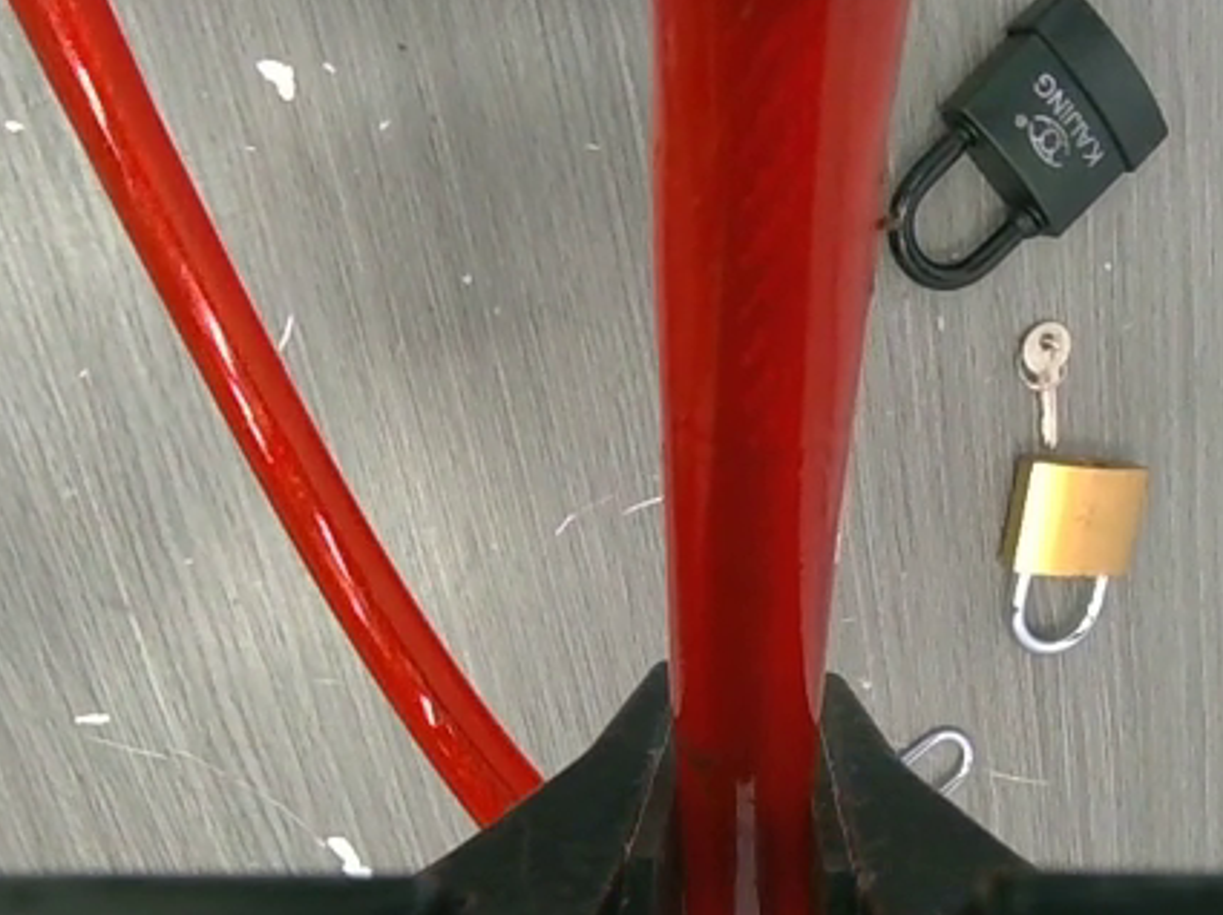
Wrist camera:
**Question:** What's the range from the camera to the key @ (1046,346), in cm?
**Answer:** 38.1 centimetres

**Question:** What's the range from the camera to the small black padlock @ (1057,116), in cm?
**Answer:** 33.1 centimetres

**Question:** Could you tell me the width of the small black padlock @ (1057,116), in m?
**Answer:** 0.053 metres

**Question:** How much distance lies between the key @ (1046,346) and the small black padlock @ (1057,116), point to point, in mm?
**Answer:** 78 millimetres

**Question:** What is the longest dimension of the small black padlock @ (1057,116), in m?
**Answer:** 0.088 metres

